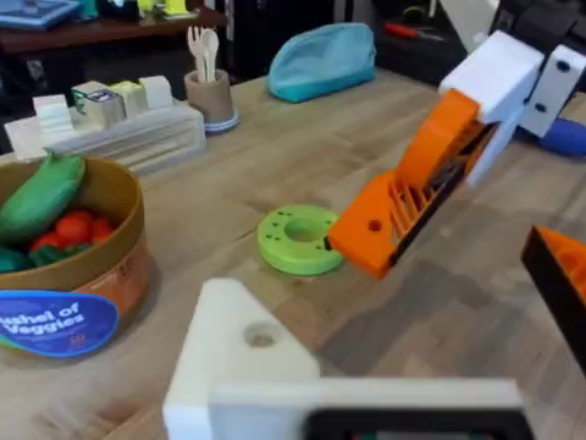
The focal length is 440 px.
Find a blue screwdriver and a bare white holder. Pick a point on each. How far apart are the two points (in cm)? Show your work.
Blue screwdriver: pixel (564, 138), depth ≈ 61.4 cm
Bare white holder: pixel (249, 355), depth ≈ 11.3 cm
Offset in the image plane ≈ 39.0 cm
Depth offset = 61.4 - 11.3 = 50.1 cm
Total distance = √(offset in the image plane² + depth offset²) = √(39.0² + 50.1²) = 63.5 cm
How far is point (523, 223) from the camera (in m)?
0.495
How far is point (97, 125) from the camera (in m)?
0.499
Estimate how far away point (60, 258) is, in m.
0.315
